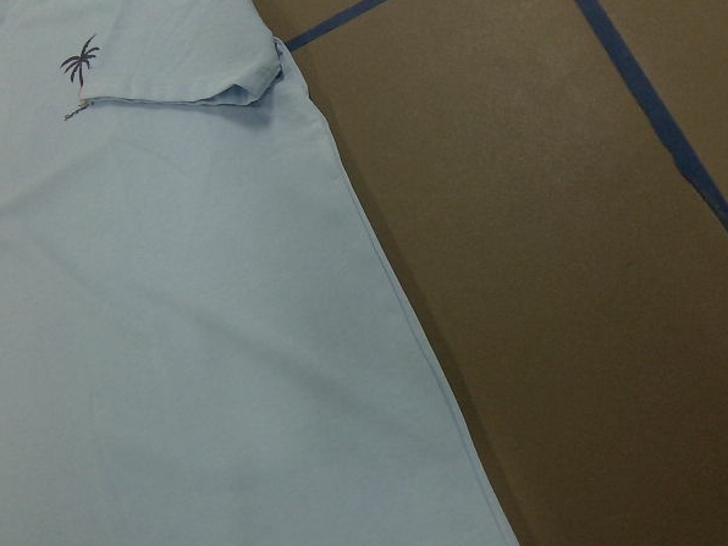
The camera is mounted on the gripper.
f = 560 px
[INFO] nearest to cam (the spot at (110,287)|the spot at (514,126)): the spot at (514,126)
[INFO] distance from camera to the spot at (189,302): 0.335 metres
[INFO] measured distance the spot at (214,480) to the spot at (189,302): 0.102 metres
